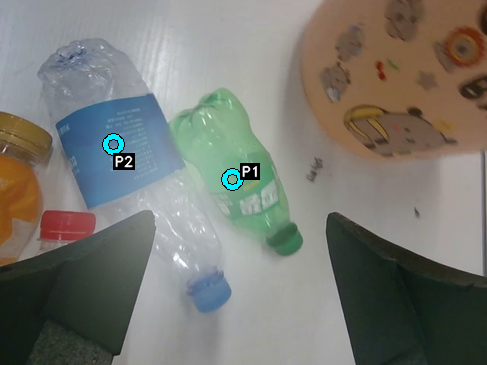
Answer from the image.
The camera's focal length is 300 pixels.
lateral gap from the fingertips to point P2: Left 3.3 inches.
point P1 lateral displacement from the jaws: Left 0.3 inches.
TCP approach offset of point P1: 2.5 inches.
